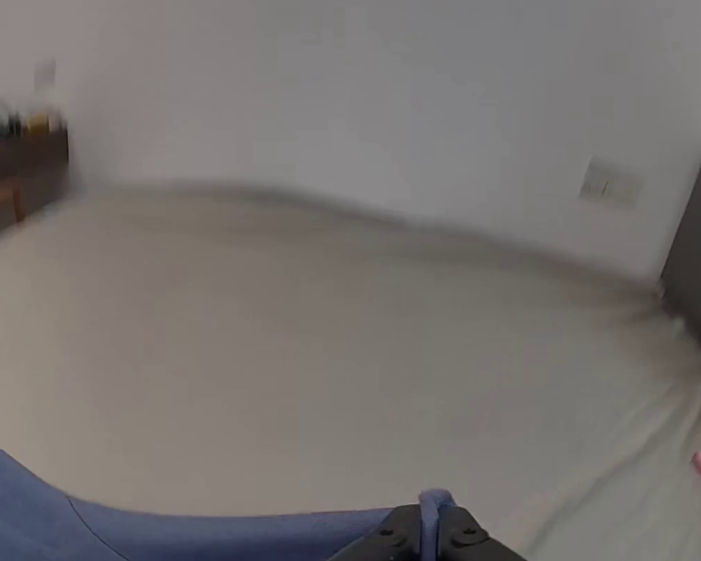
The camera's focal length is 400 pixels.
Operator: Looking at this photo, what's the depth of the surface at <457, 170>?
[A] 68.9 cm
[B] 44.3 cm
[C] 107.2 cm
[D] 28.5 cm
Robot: [C] 107.2 cm
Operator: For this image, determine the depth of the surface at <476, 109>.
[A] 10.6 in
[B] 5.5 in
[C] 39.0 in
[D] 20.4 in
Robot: [C] 39.0 in
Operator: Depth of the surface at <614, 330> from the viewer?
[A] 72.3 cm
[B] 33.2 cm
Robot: [A] 72.3 cm
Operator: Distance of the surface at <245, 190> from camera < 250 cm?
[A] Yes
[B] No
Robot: [A] Yes
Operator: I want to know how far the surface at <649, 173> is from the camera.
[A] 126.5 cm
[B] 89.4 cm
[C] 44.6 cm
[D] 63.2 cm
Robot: [B] 89.4 cm
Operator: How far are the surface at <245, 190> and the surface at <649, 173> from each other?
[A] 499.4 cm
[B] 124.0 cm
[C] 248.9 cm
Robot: [B] 124.0 cm
